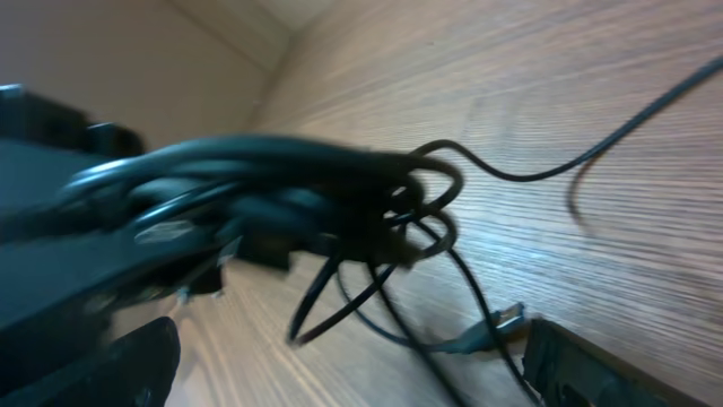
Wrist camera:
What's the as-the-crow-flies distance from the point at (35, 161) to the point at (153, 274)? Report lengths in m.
0.048 m
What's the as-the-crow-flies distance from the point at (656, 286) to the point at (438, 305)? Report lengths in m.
0.106 m
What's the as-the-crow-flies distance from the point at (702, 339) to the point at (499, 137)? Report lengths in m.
0.145 m
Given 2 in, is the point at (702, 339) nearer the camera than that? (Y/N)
N
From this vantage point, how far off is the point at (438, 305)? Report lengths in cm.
21.7 cm
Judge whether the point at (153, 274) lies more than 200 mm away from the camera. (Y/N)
N
